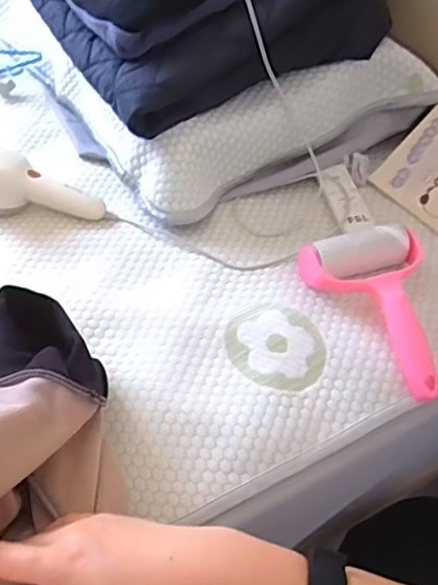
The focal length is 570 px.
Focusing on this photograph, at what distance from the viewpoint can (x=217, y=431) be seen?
19.69 inches

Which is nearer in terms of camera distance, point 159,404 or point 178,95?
point 159,404

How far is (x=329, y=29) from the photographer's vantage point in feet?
2.286

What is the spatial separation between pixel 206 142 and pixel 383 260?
0.234 m

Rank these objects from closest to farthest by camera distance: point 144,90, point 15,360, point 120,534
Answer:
1. point 120,534
2. point 15,360
3. point 144,90

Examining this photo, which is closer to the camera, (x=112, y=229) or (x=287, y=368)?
(x=287, y=368)

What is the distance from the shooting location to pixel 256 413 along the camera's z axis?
513mm

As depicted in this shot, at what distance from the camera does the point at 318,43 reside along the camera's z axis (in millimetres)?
698

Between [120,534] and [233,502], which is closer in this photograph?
[120,534]

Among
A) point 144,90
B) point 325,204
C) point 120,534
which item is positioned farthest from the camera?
point 325,204

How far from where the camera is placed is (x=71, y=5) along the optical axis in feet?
2.469

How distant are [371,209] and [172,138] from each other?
24.4 cm

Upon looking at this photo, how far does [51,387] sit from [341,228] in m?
0.401

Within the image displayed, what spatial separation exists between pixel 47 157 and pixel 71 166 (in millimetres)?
41

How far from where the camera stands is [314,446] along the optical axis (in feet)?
1.659

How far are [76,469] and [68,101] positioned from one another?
1.977ft

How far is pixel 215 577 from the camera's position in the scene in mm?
290

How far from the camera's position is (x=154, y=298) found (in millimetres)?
605

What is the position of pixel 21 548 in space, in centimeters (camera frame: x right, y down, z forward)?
(-11.7, 15.2, 30.3)

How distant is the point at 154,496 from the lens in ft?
1.488

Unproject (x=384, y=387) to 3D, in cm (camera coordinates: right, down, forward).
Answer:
(15.6, 9.6, 55.2)

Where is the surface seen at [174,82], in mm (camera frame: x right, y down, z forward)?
(-51, -210, 654)
